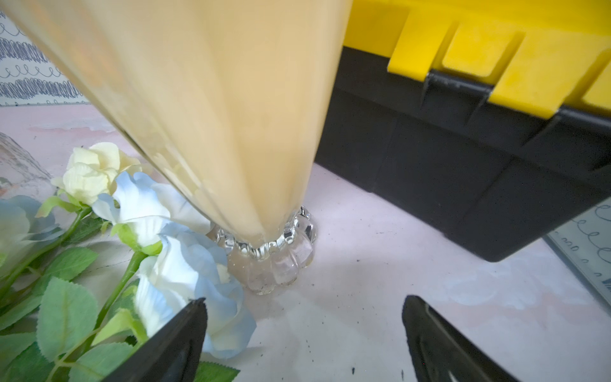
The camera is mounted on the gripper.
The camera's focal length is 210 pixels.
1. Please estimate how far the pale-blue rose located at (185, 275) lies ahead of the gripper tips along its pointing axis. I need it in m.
0.023
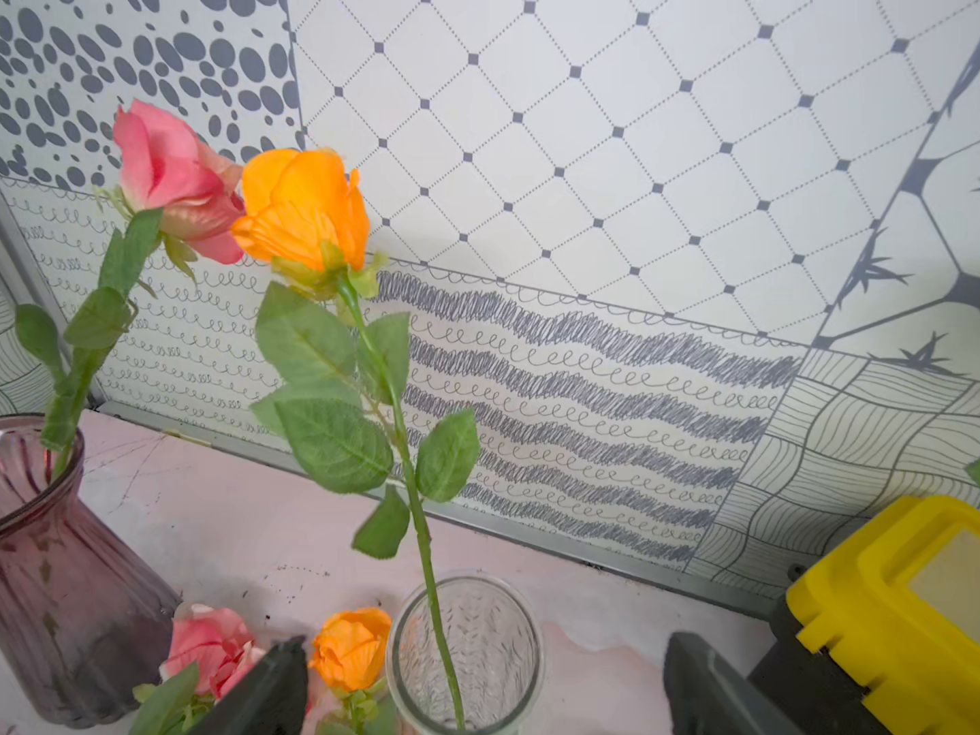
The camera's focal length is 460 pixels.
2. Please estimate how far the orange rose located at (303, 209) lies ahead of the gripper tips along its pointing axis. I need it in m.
0.153
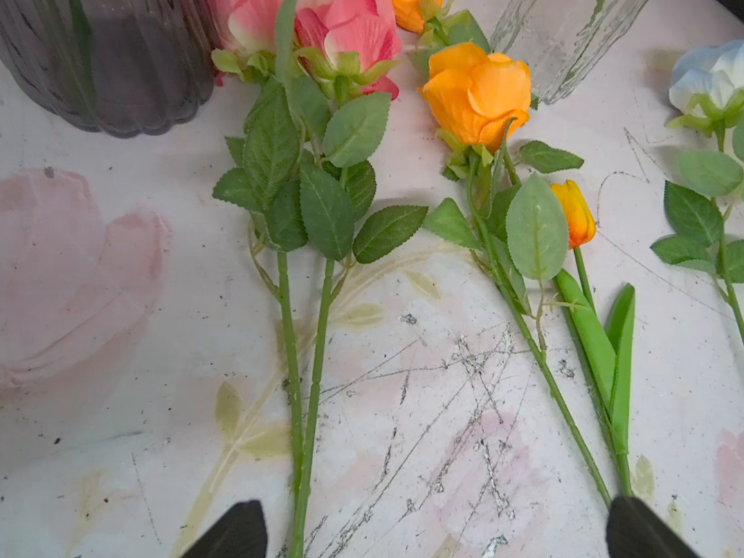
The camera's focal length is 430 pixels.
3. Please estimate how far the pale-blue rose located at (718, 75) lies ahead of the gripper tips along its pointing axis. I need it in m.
0.320
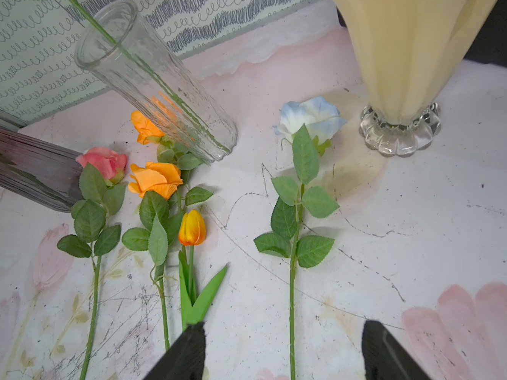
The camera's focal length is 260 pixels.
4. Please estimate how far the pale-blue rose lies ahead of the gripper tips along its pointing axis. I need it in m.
0.234
